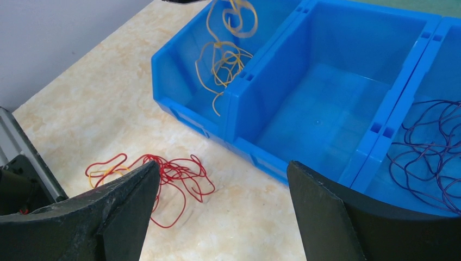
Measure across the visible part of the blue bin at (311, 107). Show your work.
Real size ≈ 15.2 cm
Edges: (268, 50), (389, 114)
Size in pixels = sqrt((389 - 268)^2 + (114 - 50)^2) = 137 px
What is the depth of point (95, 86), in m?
0.52
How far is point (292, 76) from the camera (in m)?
0.36
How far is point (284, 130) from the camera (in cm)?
35.7
